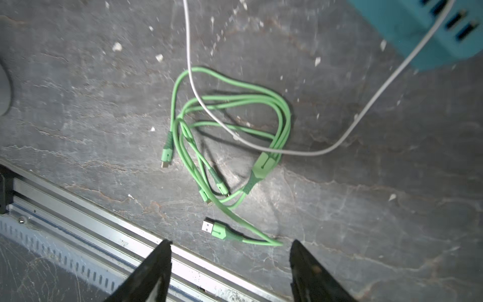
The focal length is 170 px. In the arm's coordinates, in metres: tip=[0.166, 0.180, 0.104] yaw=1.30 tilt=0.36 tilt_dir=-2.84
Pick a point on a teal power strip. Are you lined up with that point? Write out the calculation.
Teal power strip: at (401, 19)
Where the gripper would land: (248, 193)
Error right in the image ≈ 0.104 m
Error up in the image ≈ 0.132 m
Image right, in the arm's axes = (cos(yaw), sin(yaw)) = (cos(1.30), sin(1.30)) = (0.267, 0.964)
Image up, in the arm's axes = (-sin(yaw), cos(yaw)) = (-0.964, 0.267)
Move = error right × image right + error up × image up = 0.104 × (0.267, 0.964) + 0.132 × (-0.964, 0.267) = (-0.099, 0.136) m
New position = tip + move = (0.166, 0.180) + (-0.099, 0.136) = (0.067, 0.316) m
Length of the move = √((-0.099)² + 0.136²) = 0.168 m
Lined up (within 0.02 m)? 0.168 ≥ 0.02, so no
